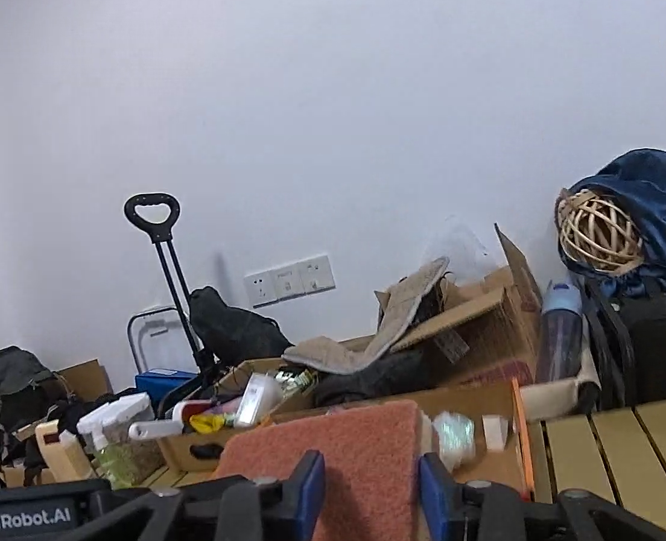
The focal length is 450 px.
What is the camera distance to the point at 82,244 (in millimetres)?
1418

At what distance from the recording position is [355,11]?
1031 mm

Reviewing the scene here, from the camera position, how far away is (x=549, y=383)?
525mm

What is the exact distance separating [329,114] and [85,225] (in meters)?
0.921

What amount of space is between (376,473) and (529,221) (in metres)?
0.962

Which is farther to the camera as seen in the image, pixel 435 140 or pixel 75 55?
pixel 75 55

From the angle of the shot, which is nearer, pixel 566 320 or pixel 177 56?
pixel 566 320

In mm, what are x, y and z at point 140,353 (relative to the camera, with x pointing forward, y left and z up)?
(1399, 650, -252)

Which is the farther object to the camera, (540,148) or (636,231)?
(540,148)

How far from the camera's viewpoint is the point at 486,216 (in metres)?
1.000

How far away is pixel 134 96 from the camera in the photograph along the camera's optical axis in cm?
127.2

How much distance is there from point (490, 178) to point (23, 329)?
1845mm

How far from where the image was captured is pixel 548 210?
94.6cm

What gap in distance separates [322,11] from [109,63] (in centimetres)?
76.0

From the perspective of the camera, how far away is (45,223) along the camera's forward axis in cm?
146.8

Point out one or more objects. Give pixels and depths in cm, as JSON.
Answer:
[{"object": "slatted table", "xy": [642, 466], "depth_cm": 31.9}, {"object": "sponge", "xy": [335, 466], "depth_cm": 13.6}]

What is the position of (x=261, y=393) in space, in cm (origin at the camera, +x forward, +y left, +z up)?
(59.4, 9.9, -16.5)

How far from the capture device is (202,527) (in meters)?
0.080
